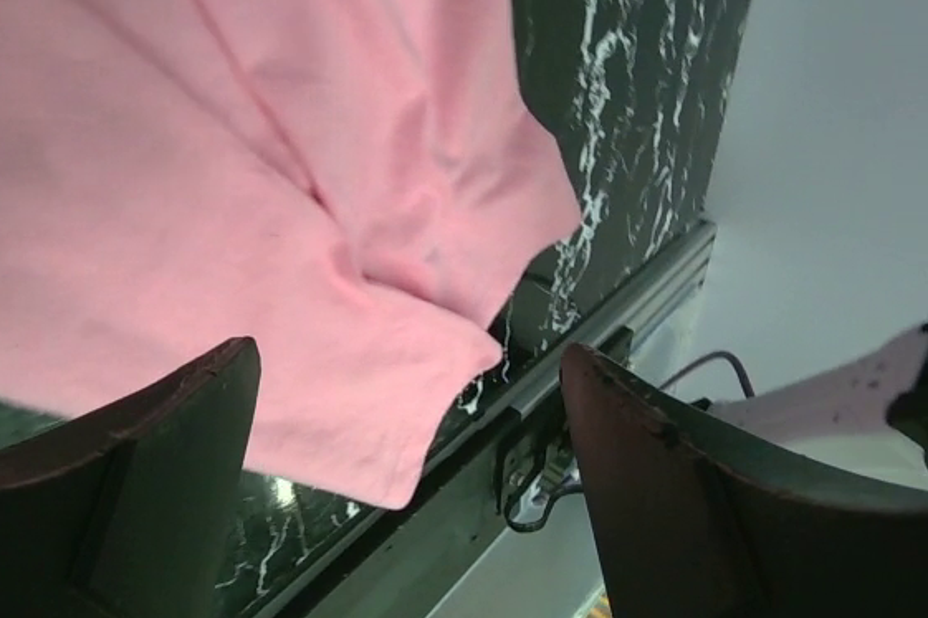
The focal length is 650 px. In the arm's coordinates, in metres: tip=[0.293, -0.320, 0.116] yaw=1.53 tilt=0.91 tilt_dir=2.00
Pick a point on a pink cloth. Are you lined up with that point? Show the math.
Pink cloth: at (204, 106)
Where the gripper would land if lowered vertically: (177, 230)
Error right in the image ≈ 0.017 m
Error up in the image ≈ 0.037 m
Image right, in the arm's axes = (cos(yaw), sin(yaw)) = (cos(1.53), sin(1.53)) = (0.041, 0.999)
Image up, in the arm's axes = (-sin(yaw), cos(yaw)) = (-0.999, 0.041)
Move = error right · image right + error up · image up = 0.017 · (0.041, 0.999) + 0.037 · (-0.999, 0.041) = (-0.036, 0.019) m
New position = tip + move = (0.293, -0.320) + (-0.036, 0.019) = (0.257, -0.301) m
Length of the move = √((-0.036)² + 0.019²) = 0.041 m
Lined up (within 0.02 m)? 0.041 ≥ 0.02, so no
